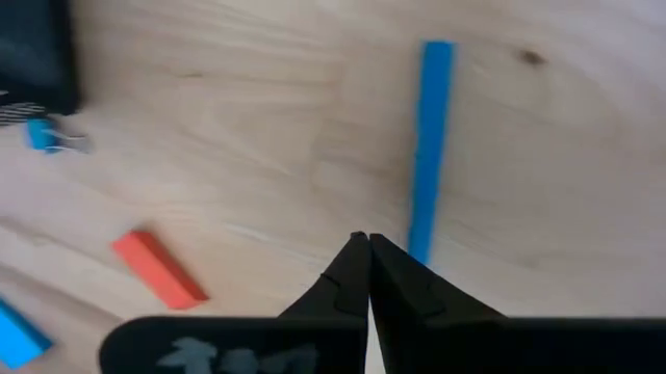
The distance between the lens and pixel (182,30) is eleven centimetres.
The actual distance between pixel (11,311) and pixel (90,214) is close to fourteen centimetres.
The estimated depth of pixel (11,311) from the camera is twenty-four centimetres.
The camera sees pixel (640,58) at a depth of eight centimetres.
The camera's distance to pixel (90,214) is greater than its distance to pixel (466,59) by eight centimetres.
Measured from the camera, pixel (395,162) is eleven centimetres away.
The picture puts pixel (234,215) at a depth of fourteen centimetres.
